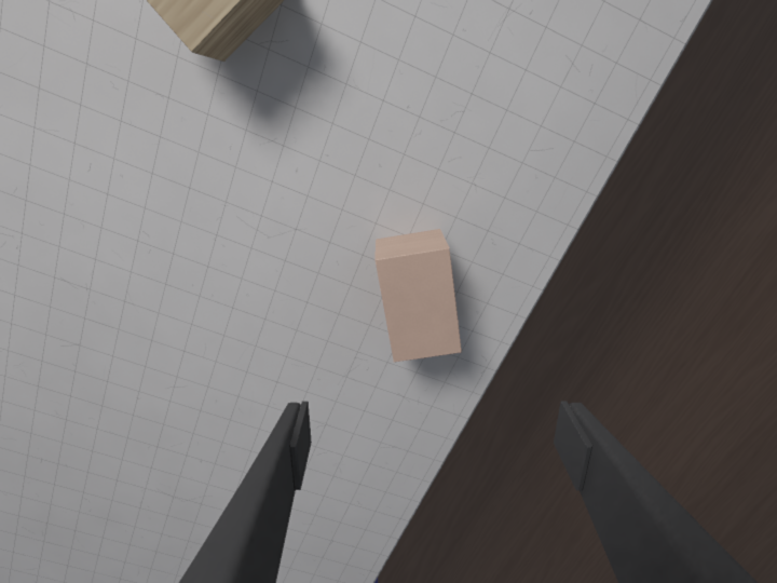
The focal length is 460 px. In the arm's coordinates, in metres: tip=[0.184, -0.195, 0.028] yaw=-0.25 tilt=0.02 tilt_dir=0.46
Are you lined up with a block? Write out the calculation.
Block: pixel (418, 295)
Spot straight below the gripper: (410, 280)
Offset right in the image ≈ 0.004 m
Offset up in the image ≈ -0.007 m
Image right, in the arm's axes = (cos(yaw), sin(yaw)) = (cos(-0.25), sin(-0.25)) = (0.969, -0.247)
Image up, in the arm's axes = (-sin(yaw), cos(yaw)) = (0.247, 0.969)
Move = offset right × image right + offset up × image up = 0.004 × (0.969, -0.247) + (-0.007) × (0.247, 0.969) = (0.002, -0.008) m
Target = tip + move = (0.184, -0.195) + (0.002, -0.008) = (0.186, -0.203) m
Length of the move = √(0.002² + (-0.008)²) = 0.008 m
Lined up (within 0.02 m)? 0.008 < 0.02, so yes
